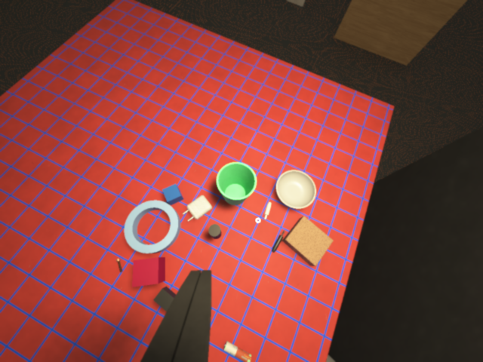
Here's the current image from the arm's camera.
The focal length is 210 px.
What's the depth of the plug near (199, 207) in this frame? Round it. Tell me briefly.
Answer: Estimated at 18 inches.
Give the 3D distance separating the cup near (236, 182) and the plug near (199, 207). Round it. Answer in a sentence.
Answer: They're about 4 inches apart.
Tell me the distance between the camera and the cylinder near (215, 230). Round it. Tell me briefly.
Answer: About 15 inches from the camera.
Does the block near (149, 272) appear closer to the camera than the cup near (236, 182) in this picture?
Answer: yep
